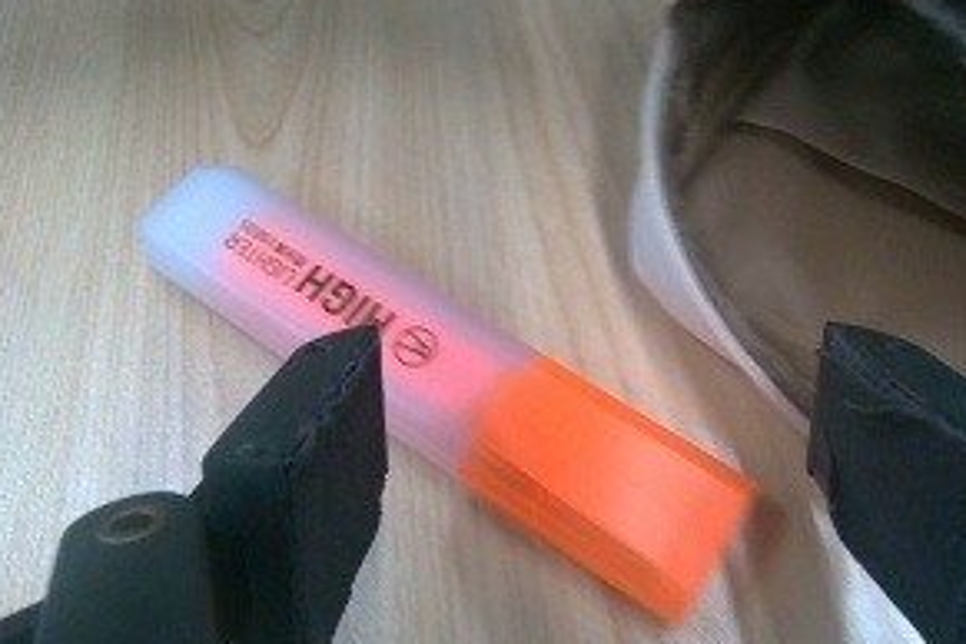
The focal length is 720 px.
1. Tell me the distance from the viewpoint to the highlighter at (x=612, y=489). In inches, please. Just the number.
4.2
2. What width must the gripper clear to close on the highlighter at (x=612, y=489) in inches? Just the number.
0.9
